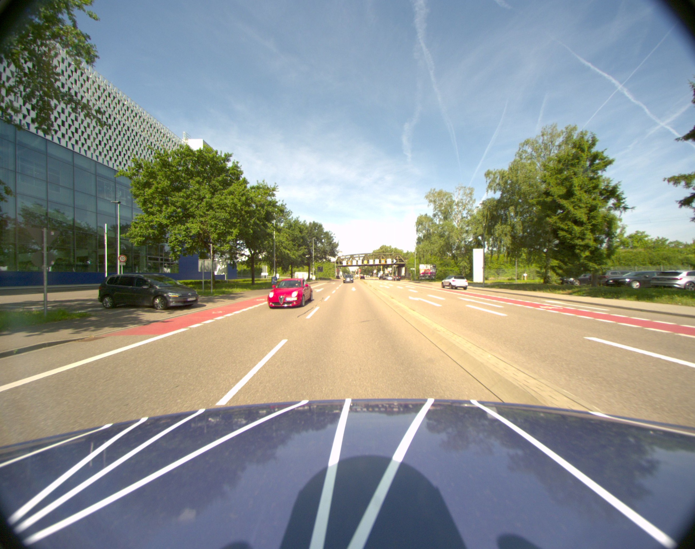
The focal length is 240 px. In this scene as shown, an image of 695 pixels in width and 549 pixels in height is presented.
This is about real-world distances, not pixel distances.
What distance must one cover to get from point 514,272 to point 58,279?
7329 cm

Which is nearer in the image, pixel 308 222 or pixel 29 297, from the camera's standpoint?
pixel 29 297

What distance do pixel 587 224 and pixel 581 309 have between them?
8.42 meters

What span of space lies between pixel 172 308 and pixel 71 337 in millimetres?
4068

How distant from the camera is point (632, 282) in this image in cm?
1874

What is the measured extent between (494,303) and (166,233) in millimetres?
26329

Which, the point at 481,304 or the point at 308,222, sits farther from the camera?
the point at 308,222

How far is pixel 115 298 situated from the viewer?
37.4 ft

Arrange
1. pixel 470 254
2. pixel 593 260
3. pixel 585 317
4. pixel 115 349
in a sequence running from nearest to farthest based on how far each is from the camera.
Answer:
pixel 115 349
pixel 585 317
pixel 593 260
pixel 470 254

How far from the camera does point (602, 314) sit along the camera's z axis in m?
10.9

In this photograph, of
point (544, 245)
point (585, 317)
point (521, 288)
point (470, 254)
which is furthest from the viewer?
point (470, 254)

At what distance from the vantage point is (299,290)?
1221 cm

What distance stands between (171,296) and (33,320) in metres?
3.95

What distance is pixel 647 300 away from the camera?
13.7 m

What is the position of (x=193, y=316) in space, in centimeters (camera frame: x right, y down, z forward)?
(-695, 174, 1094)

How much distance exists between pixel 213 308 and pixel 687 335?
18.2m

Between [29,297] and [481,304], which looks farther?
[29,297]

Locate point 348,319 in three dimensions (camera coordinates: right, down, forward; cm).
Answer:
(-3, 157, 908)

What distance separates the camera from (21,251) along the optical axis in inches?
1451

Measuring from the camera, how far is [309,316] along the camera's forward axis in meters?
10.1

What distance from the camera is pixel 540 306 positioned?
43.2 feet

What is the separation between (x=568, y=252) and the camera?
733 inches

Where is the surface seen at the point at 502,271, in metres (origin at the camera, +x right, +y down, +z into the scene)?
(33.56, -1.21, 53.25)
